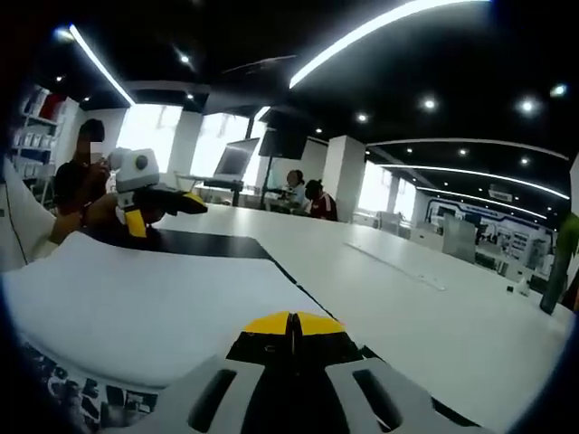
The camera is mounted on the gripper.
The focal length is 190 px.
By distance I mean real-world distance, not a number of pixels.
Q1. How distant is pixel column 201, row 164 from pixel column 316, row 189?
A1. About 3.118 m

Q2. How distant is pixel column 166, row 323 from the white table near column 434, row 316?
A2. About 0.273 m

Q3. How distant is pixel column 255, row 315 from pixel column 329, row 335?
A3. About 0.080 m

